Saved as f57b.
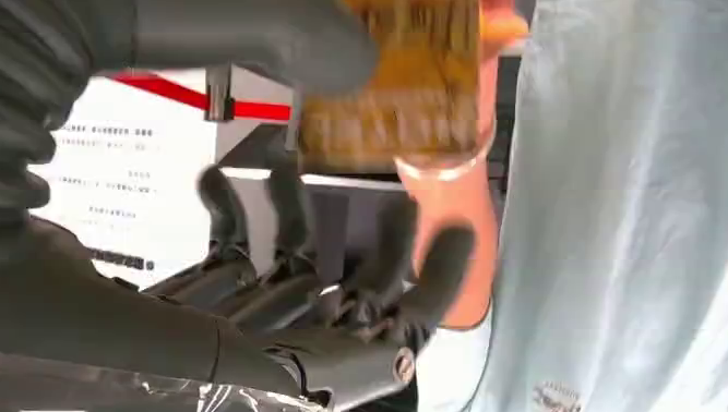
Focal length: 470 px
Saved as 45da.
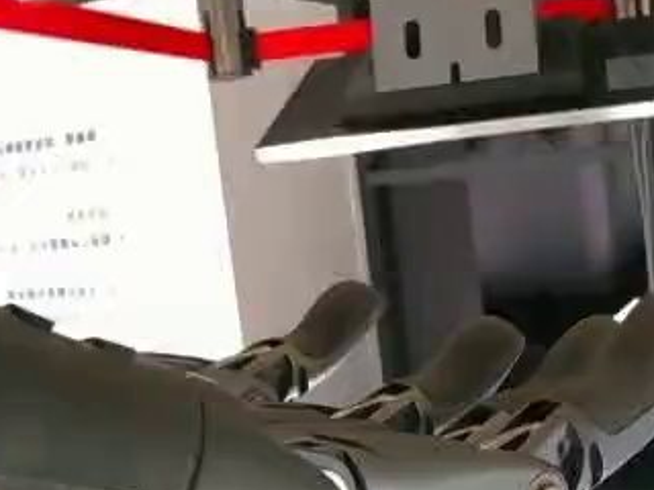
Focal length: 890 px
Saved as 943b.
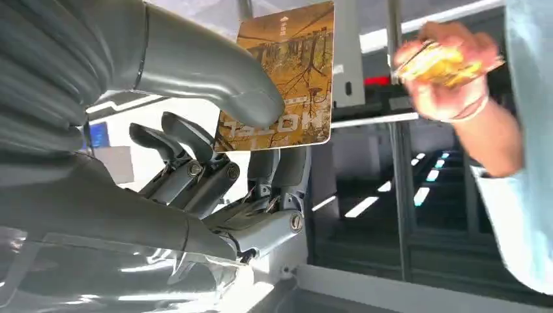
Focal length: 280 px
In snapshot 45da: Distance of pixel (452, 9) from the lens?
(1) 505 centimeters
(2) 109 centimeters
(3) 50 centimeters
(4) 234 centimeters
(2) 109 centimeters
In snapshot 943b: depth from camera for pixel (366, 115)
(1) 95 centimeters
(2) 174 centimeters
(1) 95 centimeters
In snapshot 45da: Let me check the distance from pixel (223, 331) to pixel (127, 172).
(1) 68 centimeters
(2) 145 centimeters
(1) 68 centimeters
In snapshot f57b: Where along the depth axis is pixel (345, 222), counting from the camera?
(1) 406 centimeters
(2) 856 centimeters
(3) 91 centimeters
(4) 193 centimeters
(1) 406 centimeters
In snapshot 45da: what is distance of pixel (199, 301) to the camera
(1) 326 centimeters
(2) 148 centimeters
(1) 326 centimeters
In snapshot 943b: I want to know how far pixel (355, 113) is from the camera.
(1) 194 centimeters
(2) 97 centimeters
(2) 97 centimeters
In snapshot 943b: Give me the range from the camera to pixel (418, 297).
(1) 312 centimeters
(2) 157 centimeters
(1) 312 centimeters
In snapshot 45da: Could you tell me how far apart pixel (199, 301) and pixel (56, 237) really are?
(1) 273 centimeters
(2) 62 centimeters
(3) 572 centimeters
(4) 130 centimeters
(2) 62 centimeters
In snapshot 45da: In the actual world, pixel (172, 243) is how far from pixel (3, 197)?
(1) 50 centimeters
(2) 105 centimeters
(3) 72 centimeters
(3) 72 centimeters
